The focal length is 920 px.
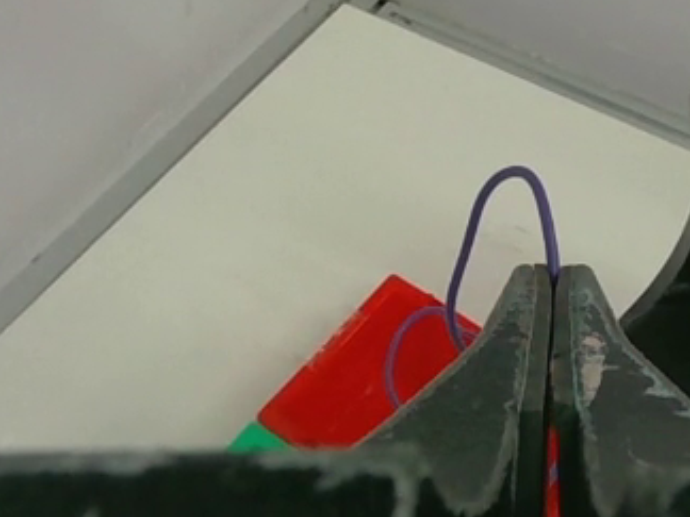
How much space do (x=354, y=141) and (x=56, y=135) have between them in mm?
212

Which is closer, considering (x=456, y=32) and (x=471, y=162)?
(x=471, y=162)

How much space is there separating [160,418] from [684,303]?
0.39 meters

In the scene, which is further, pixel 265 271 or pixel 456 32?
pixel 456 32

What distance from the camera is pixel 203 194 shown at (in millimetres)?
714

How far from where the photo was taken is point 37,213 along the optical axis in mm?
680

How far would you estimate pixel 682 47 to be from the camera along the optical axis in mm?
760

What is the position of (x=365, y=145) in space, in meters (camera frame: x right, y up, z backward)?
(0.017, 0.090, -0.741)

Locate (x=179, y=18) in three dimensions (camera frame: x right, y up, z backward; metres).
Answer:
(-0.119, 0.179, -0.712)

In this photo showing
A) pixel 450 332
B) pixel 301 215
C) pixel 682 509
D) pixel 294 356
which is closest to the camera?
pixel 682 509

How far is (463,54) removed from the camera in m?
0.81

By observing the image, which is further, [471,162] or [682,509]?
[471,162]

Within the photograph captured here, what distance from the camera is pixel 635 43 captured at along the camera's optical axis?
0.79 metres

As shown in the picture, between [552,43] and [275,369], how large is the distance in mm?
415

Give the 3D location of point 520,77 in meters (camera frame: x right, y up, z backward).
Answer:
(0.152, 0.159, -0.791)

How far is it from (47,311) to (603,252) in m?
0.38

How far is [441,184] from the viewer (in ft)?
2.36

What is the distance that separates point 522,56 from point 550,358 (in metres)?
0.77

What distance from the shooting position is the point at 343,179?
722 mm

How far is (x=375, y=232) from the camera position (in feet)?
2.27

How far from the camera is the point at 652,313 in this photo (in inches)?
11.97

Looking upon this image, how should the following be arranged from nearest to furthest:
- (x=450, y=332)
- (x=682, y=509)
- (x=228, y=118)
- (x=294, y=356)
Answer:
(x=682, y=509) < (x=450, y=332) < (x=294, y=356) < (x=228, y=118)

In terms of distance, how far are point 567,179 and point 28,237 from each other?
38.6cm
